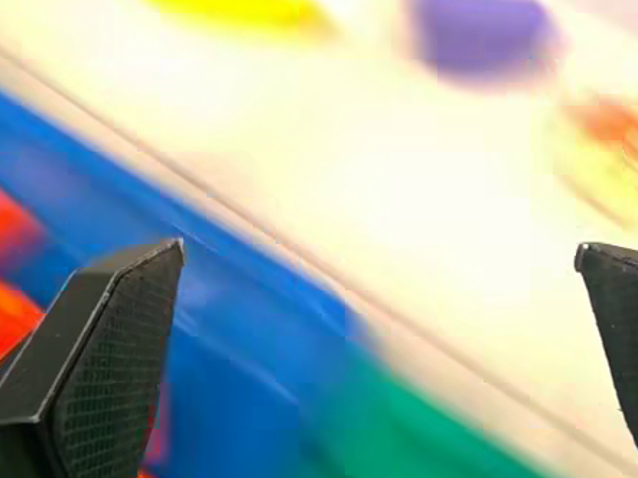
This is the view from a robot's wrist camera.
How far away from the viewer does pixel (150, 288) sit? approx. 8.5 centimetres
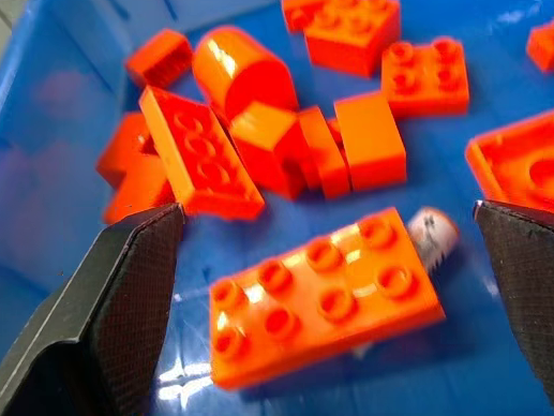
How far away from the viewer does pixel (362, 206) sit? approx. 14.5 centimetres
